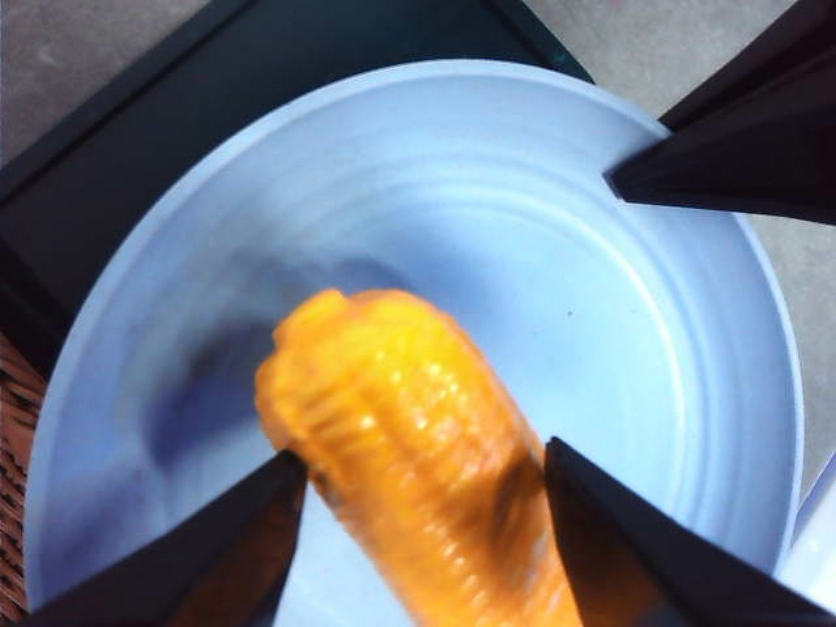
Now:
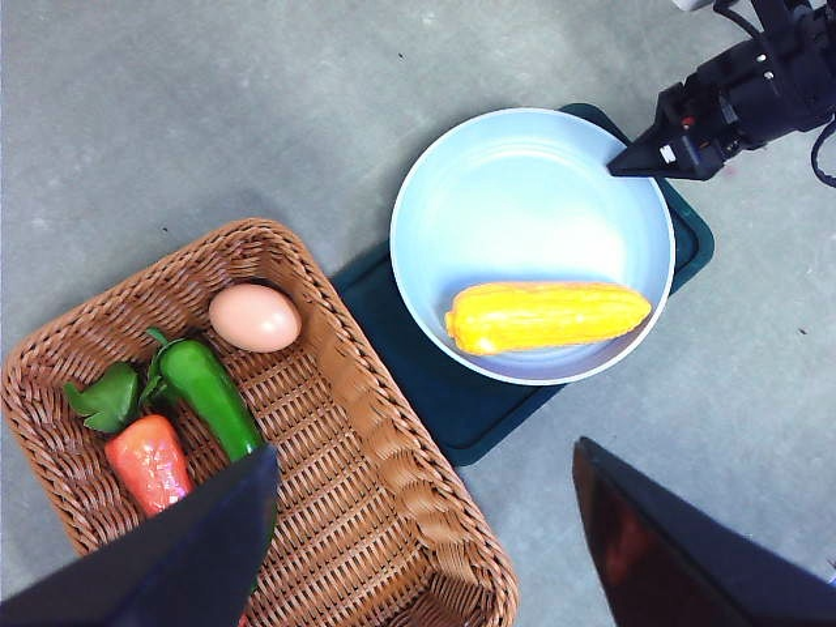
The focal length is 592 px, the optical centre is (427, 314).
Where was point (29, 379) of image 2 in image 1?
out of view
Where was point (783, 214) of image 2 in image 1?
[689, 55]
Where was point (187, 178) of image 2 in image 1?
out of view
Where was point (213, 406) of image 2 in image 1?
out of view
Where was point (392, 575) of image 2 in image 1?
out of view
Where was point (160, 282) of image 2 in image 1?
out of view
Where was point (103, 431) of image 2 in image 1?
out of view
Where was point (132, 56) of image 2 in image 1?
out of view
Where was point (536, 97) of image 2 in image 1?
out of view
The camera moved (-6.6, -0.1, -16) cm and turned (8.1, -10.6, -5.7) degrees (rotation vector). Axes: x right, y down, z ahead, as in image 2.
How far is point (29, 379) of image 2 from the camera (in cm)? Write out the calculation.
Same point in image 1: out of view, so can't triangulate
Depth ≈ 35.7 cm
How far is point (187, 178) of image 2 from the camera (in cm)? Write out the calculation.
Same point in image 1: out of view, so can't triangulate
Depth ≈ 45.1 cm
